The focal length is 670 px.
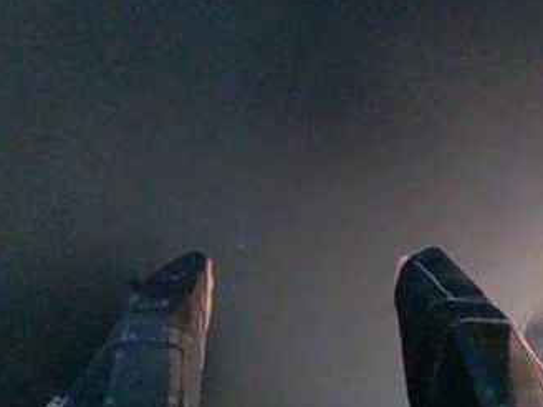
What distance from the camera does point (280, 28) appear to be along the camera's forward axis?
0.353m

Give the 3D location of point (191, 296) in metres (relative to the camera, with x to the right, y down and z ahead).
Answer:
(-0.011, 0.012, 0.088)

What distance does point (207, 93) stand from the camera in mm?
354

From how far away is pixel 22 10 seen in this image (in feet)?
0.919

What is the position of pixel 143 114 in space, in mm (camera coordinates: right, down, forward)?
(-66, -46, 342)

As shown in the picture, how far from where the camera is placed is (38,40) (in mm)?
291

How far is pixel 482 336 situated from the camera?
81 millimetres

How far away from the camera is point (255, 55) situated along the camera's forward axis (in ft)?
1.164

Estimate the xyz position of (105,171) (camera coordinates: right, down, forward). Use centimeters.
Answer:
(-8.8, -1.7, 35.1)

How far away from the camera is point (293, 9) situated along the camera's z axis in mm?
350

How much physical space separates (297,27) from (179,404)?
0.311 meters

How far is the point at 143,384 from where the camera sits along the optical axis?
7.2cm

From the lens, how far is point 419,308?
3.56 inches
